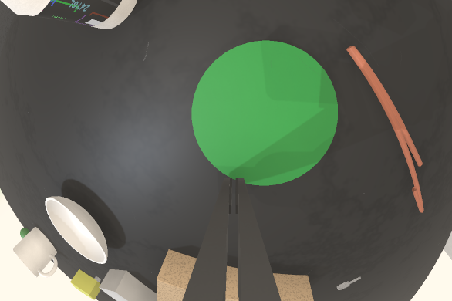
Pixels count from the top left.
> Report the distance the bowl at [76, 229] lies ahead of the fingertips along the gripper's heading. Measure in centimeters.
0.9 centimeters forward.
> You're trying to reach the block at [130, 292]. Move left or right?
Left, I think.
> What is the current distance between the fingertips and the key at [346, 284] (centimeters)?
The key at [346, 284] is 25.1 centimeters away.
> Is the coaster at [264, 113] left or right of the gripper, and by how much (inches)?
Close to 0.7 inches to the right.
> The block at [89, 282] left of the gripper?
yes
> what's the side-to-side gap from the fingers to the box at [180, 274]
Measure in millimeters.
For the box at [180, 274]: 48 millimeters to the left.
